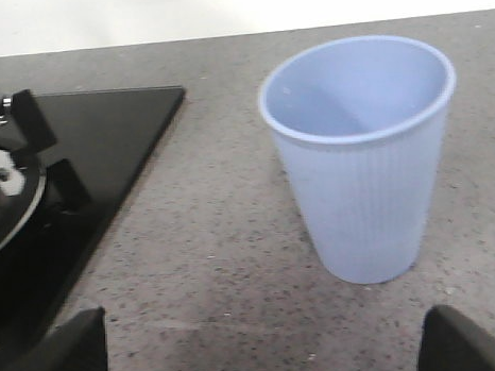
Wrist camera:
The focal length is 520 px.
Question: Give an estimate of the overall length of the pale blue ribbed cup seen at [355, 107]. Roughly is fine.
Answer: 5 inches

